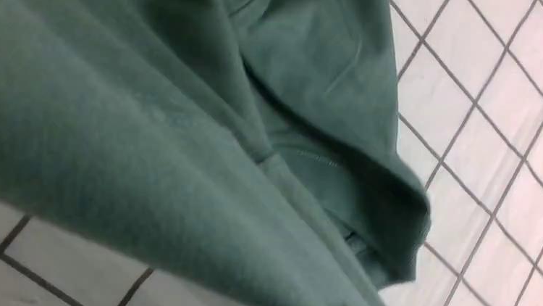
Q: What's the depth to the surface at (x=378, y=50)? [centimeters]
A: Approximately 31.0 cm
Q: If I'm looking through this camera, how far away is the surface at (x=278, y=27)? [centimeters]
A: Approximately 28.7 cm
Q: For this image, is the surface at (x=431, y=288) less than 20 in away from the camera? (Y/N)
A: Y
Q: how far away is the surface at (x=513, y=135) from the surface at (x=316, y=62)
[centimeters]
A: Approximately 14.6 cm
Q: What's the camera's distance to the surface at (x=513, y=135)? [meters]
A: Approximately 0.374 m
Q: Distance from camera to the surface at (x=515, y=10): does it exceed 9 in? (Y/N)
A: Y
